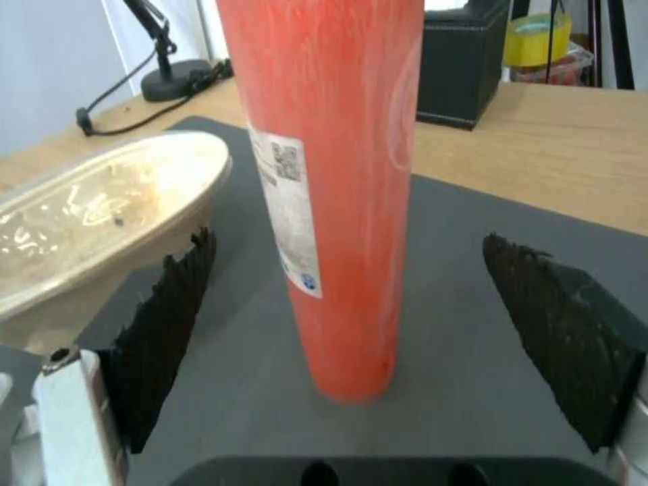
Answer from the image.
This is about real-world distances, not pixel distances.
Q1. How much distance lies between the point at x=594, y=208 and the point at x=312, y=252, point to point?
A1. I'd say 262 millimetres.

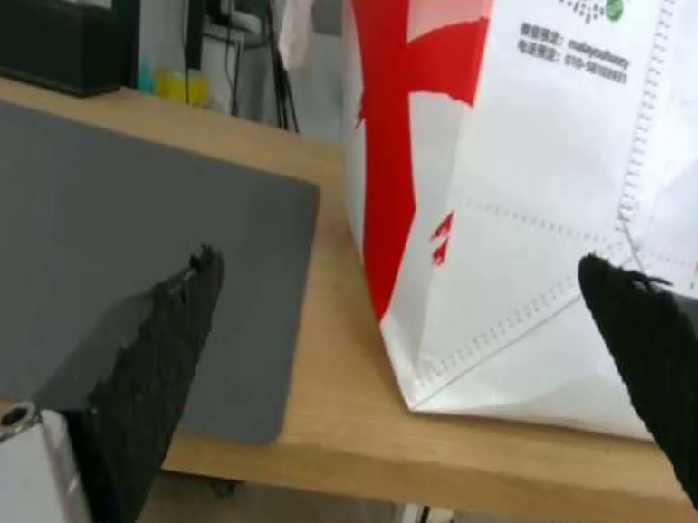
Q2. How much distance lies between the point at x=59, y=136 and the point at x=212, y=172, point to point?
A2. I'd say 150 millimetres.

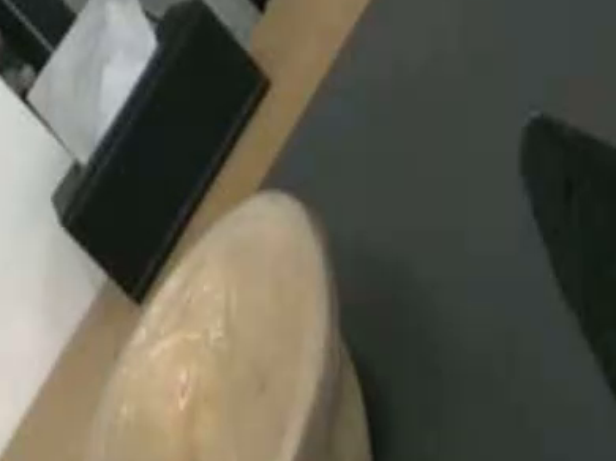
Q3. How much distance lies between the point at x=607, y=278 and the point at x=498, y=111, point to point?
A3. I'd say 304 millimetres.

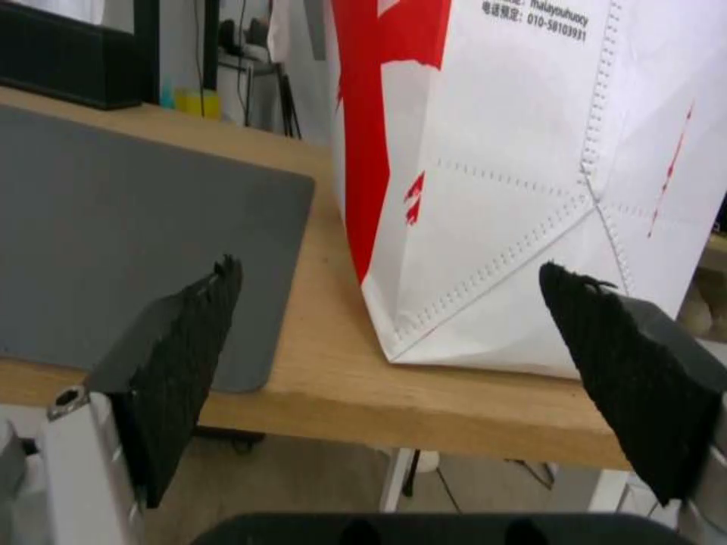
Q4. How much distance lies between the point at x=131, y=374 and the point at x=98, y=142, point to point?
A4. I'd say 465 millimetres.

